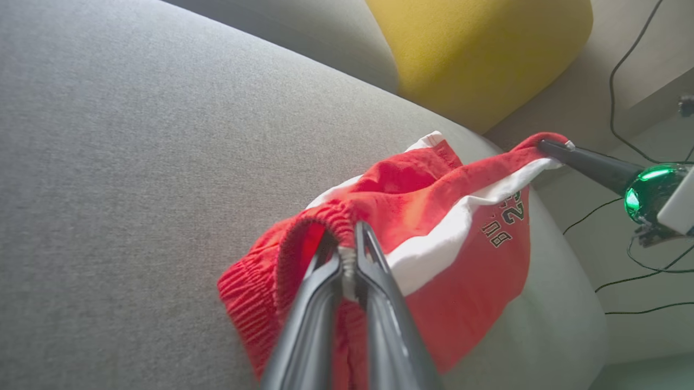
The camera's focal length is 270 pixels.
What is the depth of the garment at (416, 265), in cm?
18.6
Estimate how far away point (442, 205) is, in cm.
17.4
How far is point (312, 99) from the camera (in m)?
0.269
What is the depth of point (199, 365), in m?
0.114
